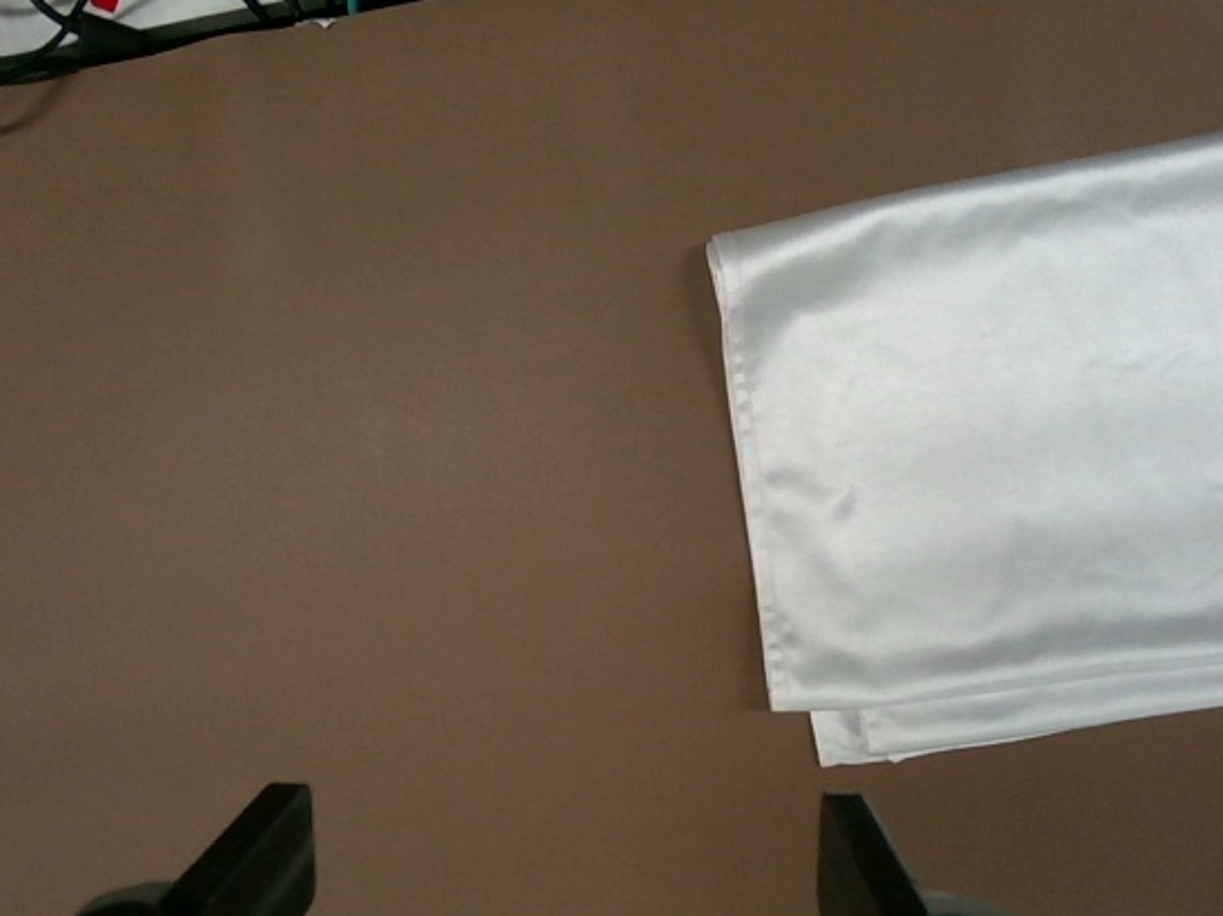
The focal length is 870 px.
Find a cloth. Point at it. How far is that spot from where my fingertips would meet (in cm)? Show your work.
Where the fingertips would meet: at (567, 833), depth ≈ 16.4 cm
Cloth: at (1028, 397), depth ≈ 54.8 cm
Forward = object depth - fingertip depth = 54.8 - 16.4 = 38.4 cm
Right of the fingertips ≈ 26.9 cm
Down from the fingertips ≈ -13.2 cm
Total distance = sqrt(forward^2 + right^2 + down^2) = sqrt(38.4^2 + 26.9^2 + (-13.2)^2) = 48.7 cm
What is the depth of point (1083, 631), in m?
0.55
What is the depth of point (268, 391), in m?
0.58
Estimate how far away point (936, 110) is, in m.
0.54
